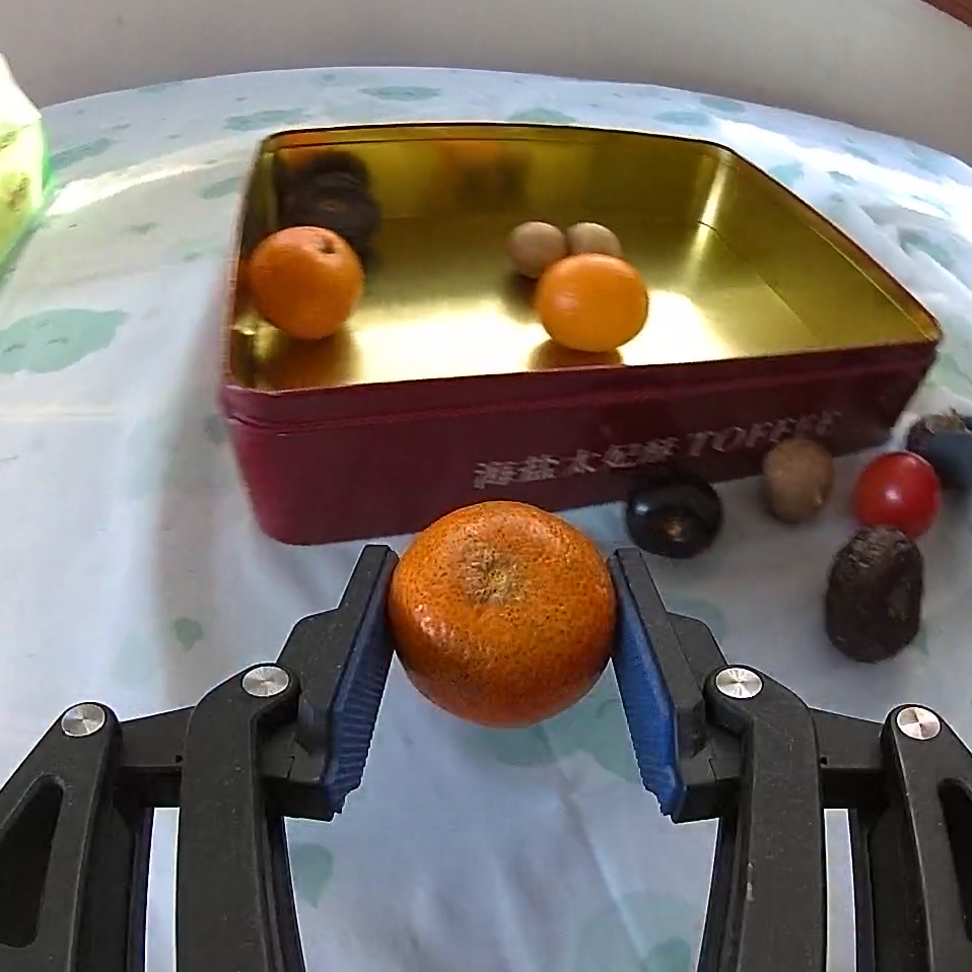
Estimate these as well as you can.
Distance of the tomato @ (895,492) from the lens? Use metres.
Depth: 0.162m.
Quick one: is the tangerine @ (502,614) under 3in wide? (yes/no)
yes
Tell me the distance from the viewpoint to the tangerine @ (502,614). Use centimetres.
About 9.4cm from the camera.
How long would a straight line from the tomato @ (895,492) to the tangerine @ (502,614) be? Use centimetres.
That's roughly 13.8cm.
